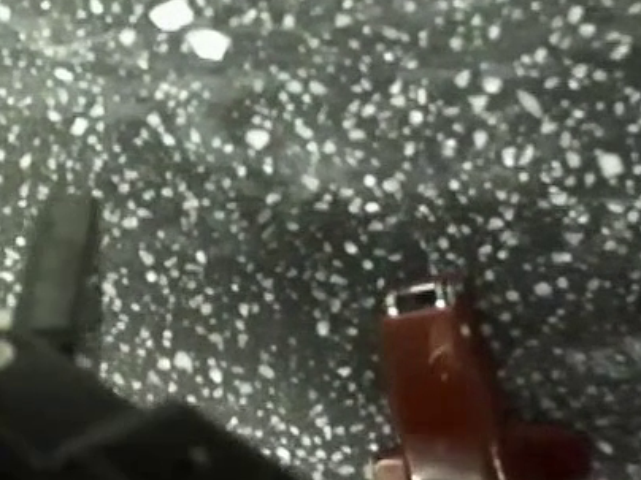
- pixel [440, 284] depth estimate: 190 mm
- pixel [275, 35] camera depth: 178 mm
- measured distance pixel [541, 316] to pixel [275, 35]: 68 mm
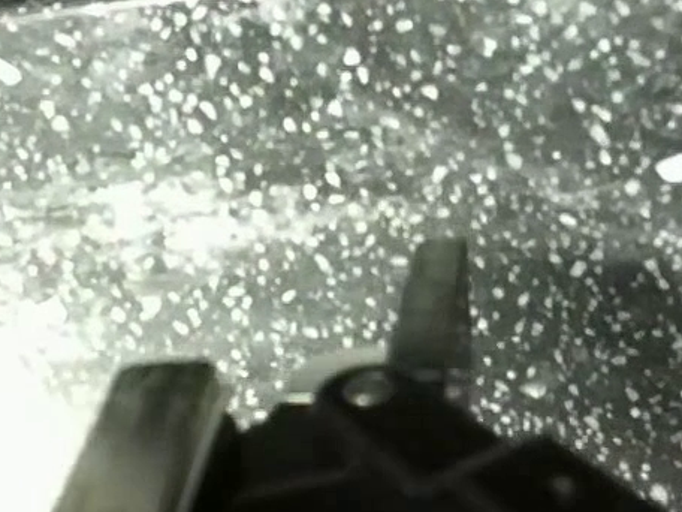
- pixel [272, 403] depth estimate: 220 mm
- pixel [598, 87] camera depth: 170 mm
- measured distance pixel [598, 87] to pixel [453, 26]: 25 mm
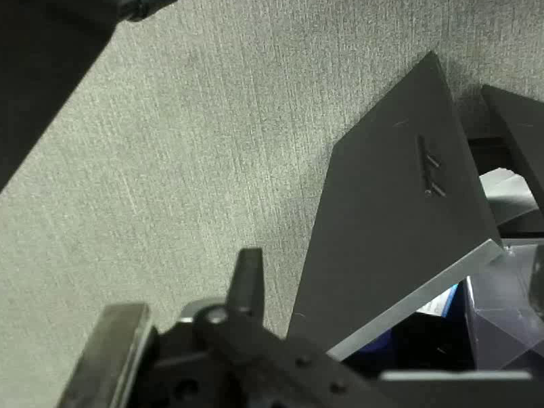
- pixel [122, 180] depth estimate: 1483 mm
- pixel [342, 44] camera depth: 1151 mm
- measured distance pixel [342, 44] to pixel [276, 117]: 246 mm
